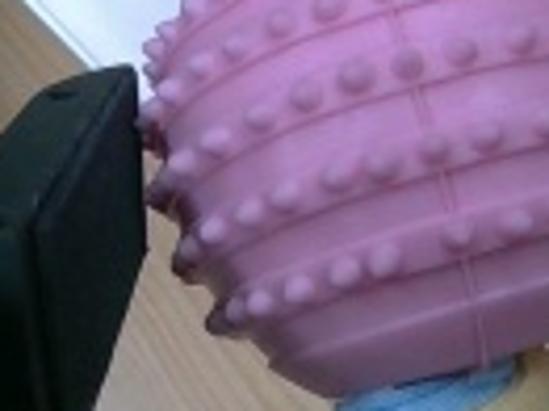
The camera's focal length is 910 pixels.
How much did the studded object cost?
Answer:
Can't tell from the photo.
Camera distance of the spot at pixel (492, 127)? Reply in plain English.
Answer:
The spot at pixel (492, 127) has a depth from the camera of 76 millimetres.
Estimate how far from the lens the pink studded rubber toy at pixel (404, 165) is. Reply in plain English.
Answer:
The range from the camera to the pink studded rubber toy at pixel (404, 165) is 76 millimetres.
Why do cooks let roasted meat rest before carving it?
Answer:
So it keeps more of its juices.
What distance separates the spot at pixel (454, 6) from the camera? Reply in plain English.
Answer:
Seen from the camera, the spot at pixel (454, 6) lies at a depth of 80 millimetres.
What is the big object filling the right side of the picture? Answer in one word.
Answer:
Toy
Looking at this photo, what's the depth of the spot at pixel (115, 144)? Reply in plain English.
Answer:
The spot at pixel (115, 144) has a depth from the camera of 92 millimetres.
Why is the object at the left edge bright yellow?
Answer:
It isn't yellow; it's black.
